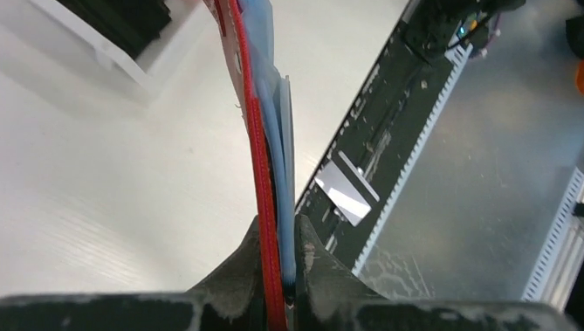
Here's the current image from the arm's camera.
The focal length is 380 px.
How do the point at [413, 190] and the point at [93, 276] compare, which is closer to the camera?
The point at [93, 276]
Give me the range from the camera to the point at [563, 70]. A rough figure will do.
686 mm
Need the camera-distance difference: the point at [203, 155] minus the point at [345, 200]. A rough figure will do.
-75 mm
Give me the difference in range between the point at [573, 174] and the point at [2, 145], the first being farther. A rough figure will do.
367 mm
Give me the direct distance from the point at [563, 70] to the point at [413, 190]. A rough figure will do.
406 mm
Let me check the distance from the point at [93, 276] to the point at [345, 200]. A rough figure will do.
302 mm
